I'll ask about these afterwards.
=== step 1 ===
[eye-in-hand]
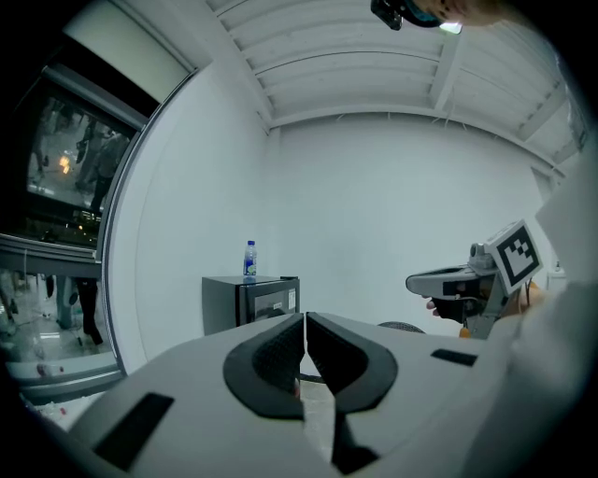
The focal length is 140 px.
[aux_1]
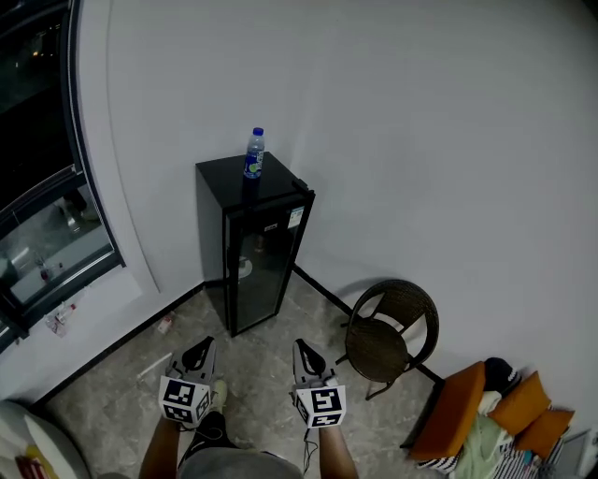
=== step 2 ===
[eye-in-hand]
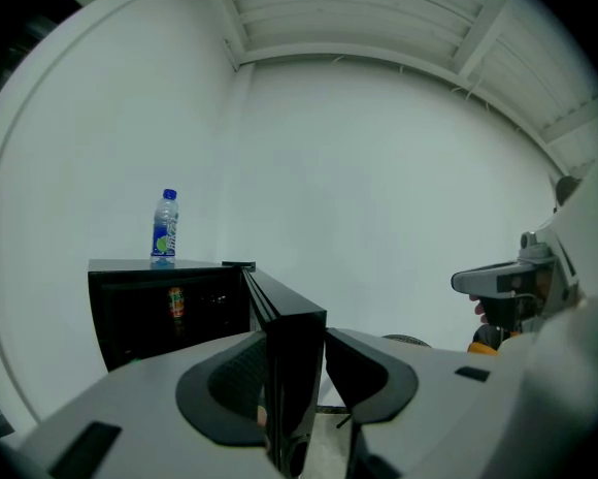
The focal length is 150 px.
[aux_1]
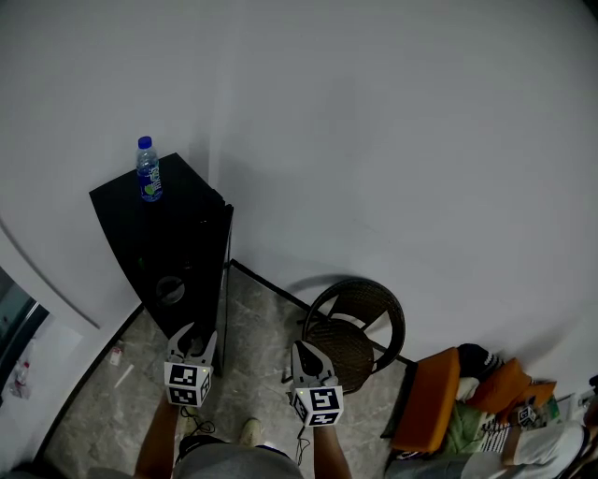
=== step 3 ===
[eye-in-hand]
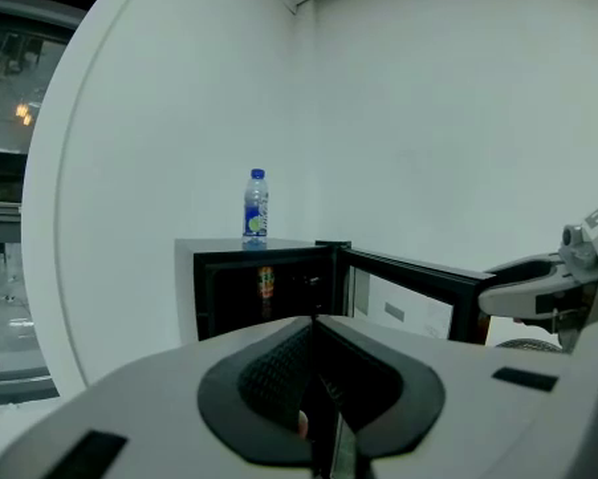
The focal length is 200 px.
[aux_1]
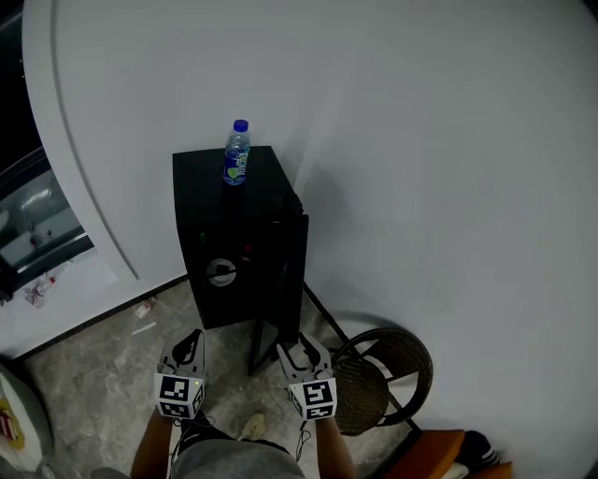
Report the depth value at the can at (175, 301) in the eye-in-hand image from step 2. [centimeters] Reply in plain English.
Depth: 37 cm.
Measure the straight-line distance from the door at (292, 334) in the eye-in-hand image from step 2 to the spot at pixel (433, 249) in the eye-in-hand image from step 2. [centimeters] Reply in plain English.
About 99 cm, straight-line.
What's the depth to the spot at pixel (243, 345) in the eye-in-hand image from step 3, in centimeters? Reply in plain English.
That's 8 cm.
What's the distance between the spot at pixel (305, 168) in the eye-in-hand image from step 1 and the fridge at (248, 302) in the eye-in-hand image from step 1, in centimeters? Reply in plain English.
approx 127 cm
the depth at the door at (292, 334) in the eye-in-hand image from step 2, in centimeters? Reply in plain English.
About 10 cm.
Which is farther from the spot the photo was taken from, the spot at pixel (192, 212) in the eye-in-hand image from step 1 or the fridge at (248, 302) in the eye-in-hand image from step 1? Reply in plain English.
The spot at pixel (192, 212) in the eye-in-hand image from step 1 lies farther out.
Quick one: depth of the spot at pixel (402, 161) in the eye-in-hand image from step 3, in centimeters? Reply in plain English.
Estimated at 74 cm.
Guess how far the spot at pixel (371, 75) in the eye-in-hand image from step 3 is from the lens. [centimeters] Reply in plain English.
Maybe 76 cm.
